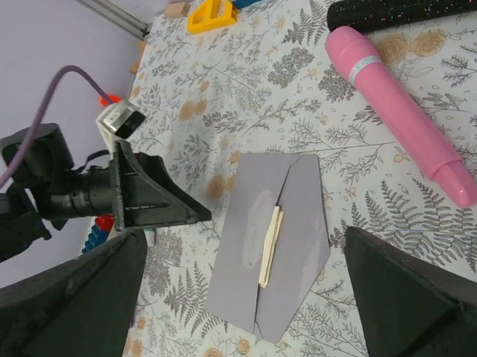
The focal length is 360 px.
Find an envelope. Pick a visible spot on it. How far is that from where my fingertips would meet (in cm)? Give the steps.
Where the fingertips would meet: at (244, 235), depth: about 14.9 cm
Envelope: at (278, 179), depth: about 45.6 cm
Ahead = object depth - fingertip depth = 45.6 - 14.9 = 30.7 cm
Right of the fingertips: about 4.1 cm
Down from the fingertips: about -3.3 cm
Total distance = sqrt(ahead^2 + right^2 + down^2) = sqrt(30.7^2 + 4.1^2 + (-3.3)^2) = 31.1 cm
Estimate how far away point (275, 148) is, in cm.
47.2
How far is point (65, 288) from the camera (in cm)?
8.6
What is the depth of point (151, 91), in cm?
74.5
